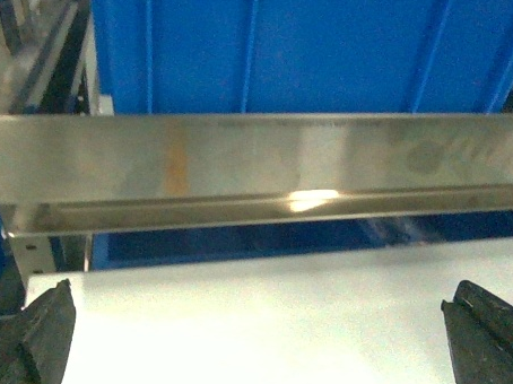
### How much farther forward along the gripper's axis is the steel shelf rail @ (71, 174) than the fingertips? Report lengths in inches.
8.5

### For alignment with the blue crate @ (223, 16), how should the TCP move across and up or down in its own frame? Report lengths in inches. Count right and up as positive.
[-0.2, 1.0]

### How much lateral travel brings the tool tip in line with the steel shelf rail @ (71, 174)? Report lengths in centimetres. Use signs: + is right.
-11.3

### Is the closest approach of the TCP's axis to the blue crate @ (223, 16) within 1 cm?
no

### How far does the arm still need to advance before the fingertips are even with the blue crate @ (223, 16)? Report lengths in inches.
9.2

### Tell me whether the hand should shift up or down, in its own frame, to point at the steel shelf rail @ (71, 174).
down

